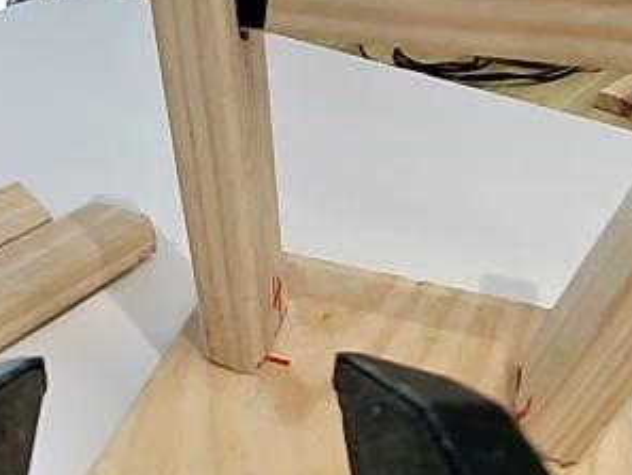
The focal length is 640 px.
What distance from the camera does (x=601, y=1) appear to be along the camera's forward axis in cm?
15.2

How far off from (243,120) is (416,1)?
50mm

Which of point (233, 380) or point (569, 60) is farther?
point (233, 380)

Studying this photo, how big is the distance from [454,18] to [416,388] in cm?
10.5

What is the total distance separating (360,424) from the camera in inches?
3.66

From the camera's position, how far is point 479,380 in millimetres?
209

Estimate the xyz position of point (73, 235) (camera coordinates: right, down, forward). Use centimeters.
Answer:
(-10.4, -0.2, 26.9)

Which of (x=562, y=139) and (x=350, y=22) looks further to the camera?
(x=562, y=139)

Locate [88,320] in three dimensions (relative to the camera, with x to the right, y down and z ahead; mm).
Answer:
(-93, 33, 252)

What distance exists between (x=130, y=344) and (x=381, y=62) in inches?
12.12

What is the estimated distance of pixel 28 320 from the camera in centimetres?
23.7

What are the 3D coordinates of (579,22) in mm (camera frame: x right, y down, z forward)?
(52, -43, 155)

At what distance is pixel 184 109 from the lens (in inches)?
6.91

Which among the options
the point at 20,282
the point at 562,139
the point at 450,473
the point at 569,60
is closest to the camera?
the point at 450,473

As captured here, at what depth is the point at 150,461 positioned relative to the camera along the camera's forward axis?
0.171 m

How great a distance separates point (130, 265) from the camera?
0.278m

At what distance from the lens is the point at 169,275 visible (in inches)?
11.03

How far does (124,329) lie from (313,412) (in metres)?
0.097

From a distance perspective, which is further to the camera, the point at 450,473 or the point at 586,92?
the point at 586,92

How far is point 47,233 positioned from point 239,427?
13.8cm

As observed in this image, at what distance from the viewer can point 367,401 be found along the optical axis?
0.299 feet

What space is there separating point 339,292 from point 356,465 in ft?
0.479

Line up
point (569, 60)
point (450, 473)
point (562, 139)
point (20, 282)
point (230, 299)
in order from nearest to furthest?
point (450, 473) → point (569, 60) → point (230, 299) → point (20, 282) → point (562, 139)
